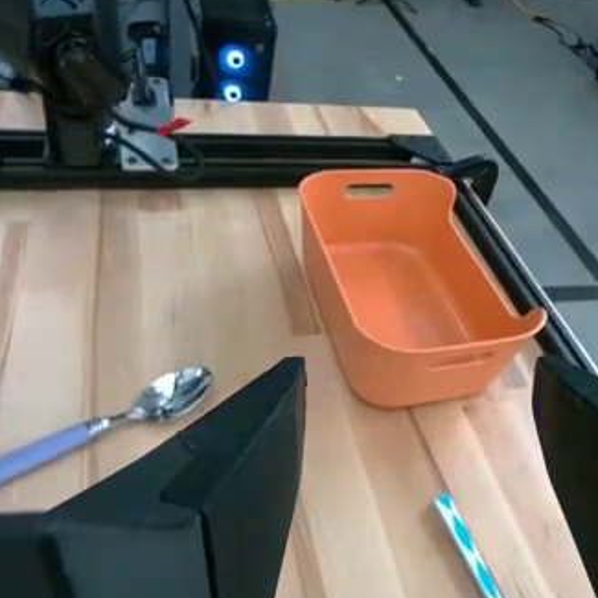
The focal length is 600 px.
Quick check: fingertips to the orange tray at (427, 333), along the approach axis, how far? (in centimetres)
35.5

